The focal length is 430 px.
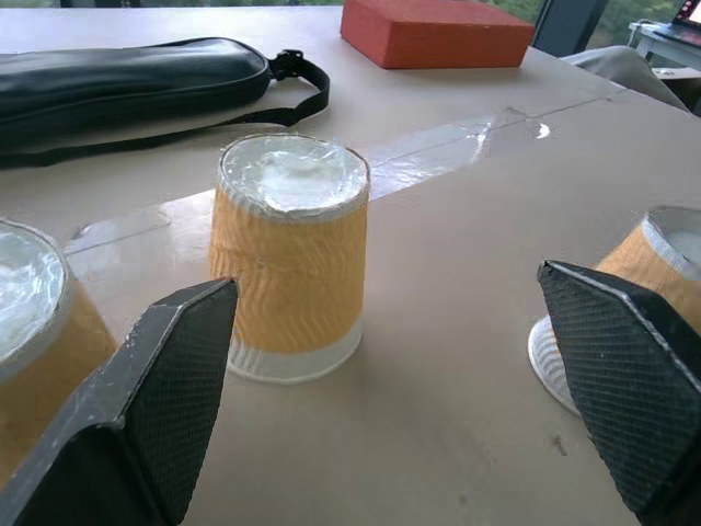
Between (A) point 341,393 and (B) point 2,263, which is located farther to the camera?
(A) point 341,393

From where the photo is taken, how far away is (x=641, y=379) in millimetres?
68

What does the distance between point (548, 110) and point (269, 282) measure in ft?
1.485

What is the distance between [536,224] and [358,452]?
0.705 feet

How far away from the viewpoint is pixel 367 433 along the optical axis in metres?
0.171

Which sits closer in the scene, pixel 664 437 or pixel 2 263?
pixel 664 437

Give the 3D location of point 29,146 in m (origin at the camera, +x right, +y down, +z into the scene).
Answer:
(-0.204, -0.075, 0.269)

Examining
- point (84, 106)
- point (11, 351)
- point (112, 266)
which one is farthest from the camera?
point (84, 106)

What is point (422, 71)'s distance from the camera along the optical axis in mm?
521

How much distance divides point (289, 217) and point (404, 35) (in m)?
0.416

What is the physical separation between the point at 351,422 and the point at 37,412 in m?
0.106

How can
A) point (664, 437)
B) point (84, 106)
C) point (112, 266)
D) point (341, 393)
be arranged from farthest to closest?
1. point (84, 106)
2. point (112, 266)
3. point (341, 393)
4. point (664, 437)

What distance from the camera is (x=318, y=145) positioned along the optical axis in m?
0.172

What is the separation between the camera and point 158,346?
0.065 metres

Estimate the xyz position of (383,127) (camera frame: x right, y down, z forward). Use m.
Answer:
(0.028, -0.123, 0.389)

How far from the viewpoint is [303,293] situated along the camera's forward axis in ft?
0.540

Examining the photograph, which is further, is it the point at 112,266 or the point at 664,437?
the point at 112,266

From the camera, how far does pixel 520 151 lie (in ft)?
1.292

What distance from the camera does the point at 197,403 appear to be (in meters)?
0.077

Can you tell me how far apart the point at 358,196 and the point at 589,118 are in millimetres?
448

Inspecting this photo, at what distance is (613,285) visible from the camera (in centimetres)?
7.8

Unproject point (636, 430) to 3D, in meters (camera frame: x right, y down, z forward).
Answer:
(0.045, 0.027, 0.069)
